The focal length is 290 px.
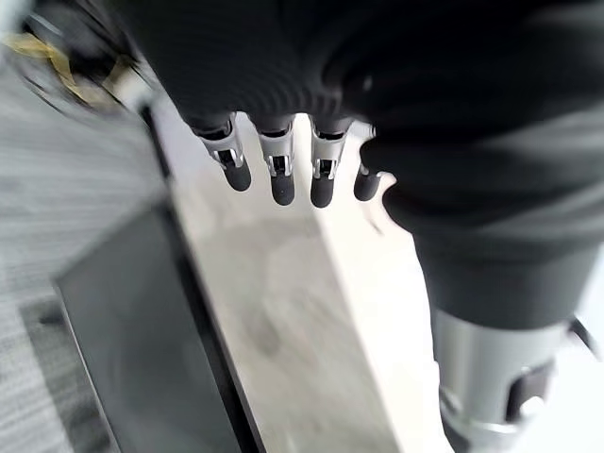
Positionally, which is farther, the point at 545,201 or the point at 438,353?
the point at 438,353

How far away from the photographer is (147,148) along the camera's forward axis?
967 mm

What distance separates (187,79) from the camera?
0.078 m

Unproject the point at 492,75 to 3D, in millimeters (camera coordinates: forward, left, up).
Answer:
(43, -27, 25)

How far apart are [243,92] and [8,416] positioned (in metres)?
0.811

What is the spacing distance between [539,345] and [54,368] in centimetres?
85.4

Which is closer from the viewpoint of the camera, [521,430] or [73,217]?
[521,430]

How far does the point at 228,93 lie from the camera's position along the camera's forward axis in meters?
0.079

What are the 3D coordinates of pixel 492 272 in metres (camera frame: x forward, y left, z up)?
(0.062, -0.039, -0.006)

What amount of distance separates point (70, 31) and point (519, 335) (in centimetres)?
121.3

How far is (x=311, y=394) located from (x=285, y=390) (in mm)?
33

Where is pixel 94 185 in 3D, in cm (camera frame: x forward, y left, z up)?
(81.4, 59.1, 16.5)

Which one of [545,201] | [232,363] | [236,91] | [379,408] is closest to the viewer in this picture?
[545,201]

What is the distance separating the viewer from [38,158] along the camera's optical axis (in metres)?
0.727

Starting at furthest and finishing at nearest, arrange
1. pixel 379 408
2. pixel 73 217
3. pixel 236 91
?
1. pixel 73 217
2. pixel 379 408
3. pixel 236 91

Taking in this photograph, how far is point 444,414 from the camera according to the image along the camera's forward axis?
9.6 centimetres

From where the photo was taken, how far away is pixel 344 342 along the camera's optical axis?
285 millimetres

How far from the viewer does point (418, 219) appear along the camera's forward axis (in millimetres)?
66

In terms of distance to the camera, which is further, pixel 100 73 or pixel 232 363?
pixel 100 73

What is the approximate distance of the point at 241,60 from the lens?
65 mm

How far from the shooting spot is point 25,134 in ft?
2.354

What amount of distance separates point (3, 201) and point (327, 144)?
858mm

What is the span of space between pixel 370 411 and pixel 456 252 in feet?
0.908
